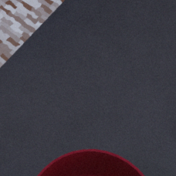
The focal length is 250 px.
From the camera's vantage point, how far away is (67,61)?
0.461 metres

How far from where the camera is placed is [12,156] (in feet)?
1.309

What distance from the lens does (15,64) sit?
18.40 inches

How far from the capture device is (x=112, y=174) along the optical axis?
35.5 cm

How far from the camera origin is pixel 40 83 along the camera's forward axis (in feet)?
1.469
